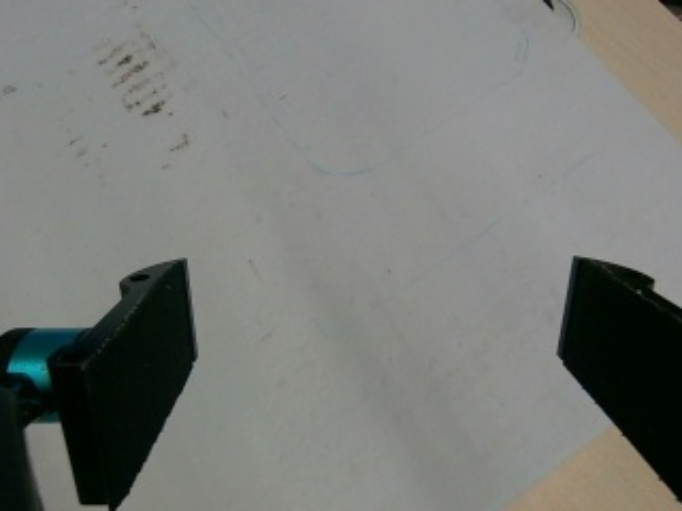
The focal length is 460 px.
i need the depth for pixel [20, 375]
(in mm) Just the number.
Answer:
69
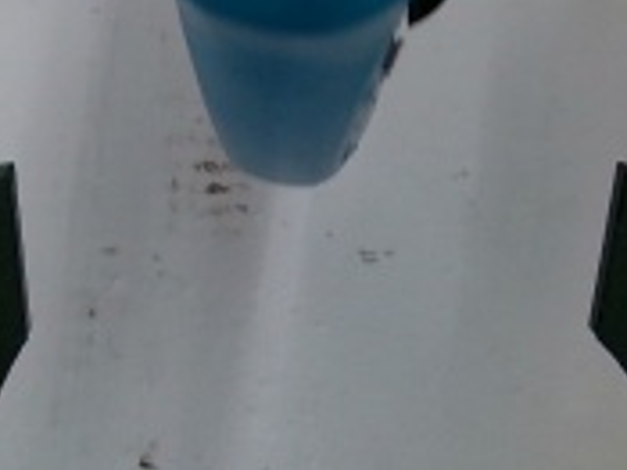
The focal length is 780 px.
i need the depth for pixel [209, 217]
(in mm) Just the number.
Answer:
381
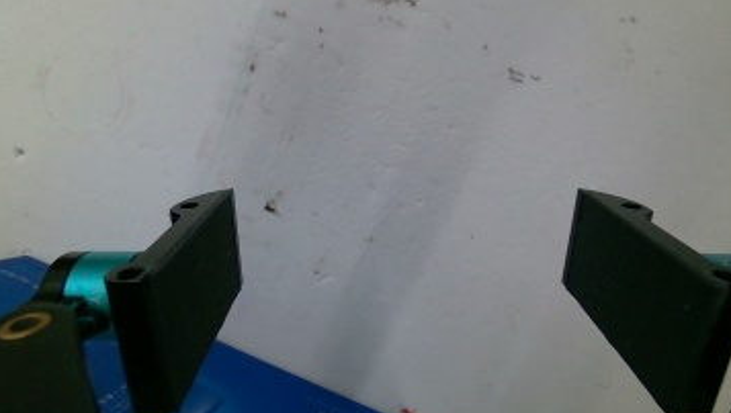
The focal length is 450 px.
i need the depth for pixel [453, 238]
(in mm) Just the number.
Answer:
233
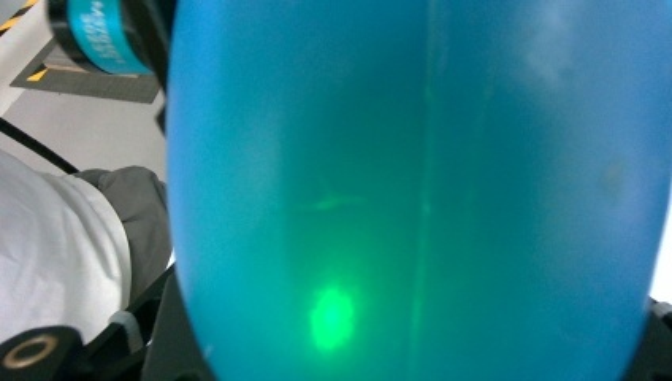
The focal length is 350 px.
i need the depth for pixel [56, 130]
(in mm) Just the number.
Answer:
1235
